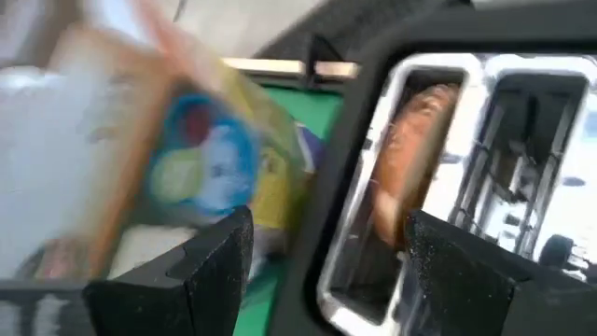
Question: camera to the brown bagel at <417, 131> distance pls
A: 148 millimetres
B: 267 millimetres
Answer: A

Question: Which direction and how far sideways to align the fingertips with the brown bagel?
A: 49 millimetres right
B: 49 millimetres left
Answer: A

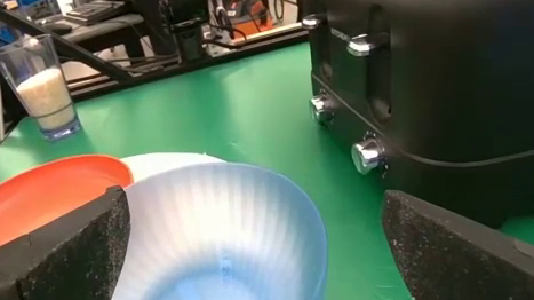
Question: camera to the blue bowl at <221, 285> distance pls
A: 753 millimetres
B: 438 millimetres
C: 149 millimetres
D: 255 millimetres
Answer: D

Question: Which direction and how far sideways to align the fingertips with the blue bowl at <221, 285>? Use mm.
Answer: 9 millimetres left.

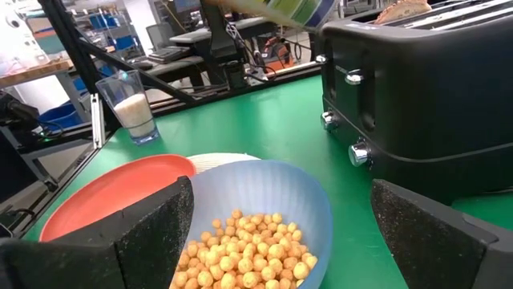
Question: camera to the blue bowl at <266, 187> distance pls
A: 135 millimetres
B: 276 millimetres
C: 562 millimetres
Answer: B

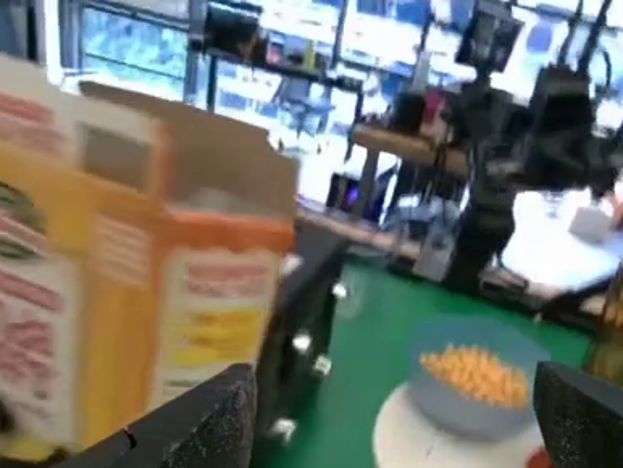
Question: camera to the blue bowl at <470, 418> distance pls
A: 512 millimetres
B: 731 millimetres
C: 359 millimetres
Answer: A

